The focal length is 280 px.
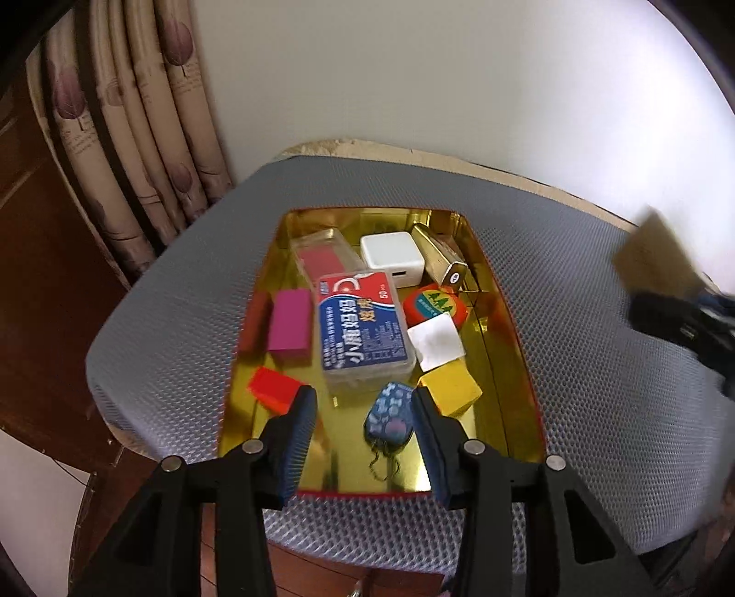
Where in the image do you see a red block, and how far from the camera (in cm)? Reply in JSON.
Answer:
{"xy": [274, 388], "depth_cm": 13.3}

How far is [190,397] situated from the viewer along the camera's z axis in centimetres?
20.7

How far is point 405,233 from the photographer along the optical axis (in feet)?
0.864

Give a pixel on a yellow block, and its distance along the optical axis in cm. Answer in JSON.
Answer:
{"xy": [453, 391], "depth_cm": 16.3}

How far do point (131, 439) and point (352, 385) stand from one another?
227 millimetres

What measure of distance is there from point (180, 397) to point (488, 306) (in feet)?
0.882

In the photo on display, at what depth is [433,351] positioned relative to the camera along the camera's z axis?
0.575ft

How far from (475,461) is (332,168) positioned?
0.492 m

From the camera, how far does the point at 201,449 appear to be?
7.08 inches

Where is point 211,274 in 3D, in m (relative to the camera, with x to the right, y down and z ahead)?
(-0.177, -0.047, 0.300)

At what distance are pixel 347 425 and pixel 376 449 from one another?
0.027 metres

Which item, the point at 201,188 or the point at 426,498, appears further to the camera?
the point at 201,188

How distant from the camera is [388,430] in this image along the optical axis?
161mm

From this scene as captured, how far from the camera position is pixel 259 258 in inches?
12.21

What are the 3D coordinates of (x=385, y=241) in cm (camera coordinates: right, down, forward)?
(2.0, -6.6, 25.6)

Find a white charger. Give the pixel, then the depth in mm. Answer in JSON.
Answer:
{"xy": [393, 257], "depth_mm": 243}

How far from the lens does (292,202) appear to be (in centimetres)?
38.7

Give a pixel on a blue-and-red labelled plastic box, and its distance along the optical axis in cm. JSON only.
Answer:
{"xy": [363, 326], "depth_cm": 18.8}

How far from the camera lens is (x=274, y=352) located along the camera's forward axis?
0.204 metres

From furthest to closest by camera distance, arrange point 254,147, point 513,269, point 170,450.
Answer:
point 254,147
point 513,269
point 170,450

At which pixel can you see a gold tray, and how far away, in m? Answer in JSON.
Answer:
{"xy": [368, 469], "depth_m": 0.172}

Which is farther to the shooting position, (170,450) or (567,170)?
(567,170)

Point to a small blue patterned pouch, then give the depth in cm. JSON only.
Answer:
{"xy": [391, 413], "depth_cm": 16.5}
